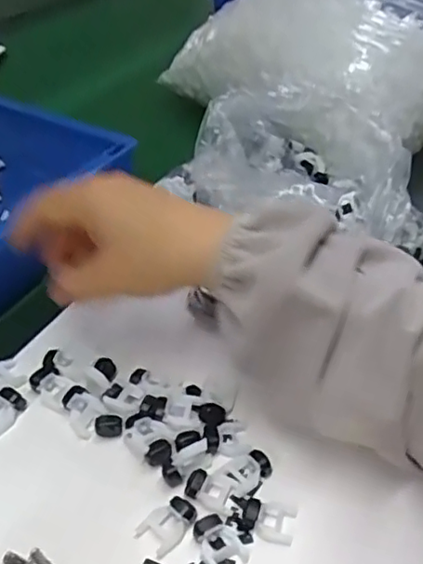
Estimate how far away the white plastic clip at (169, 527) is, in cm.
32.7
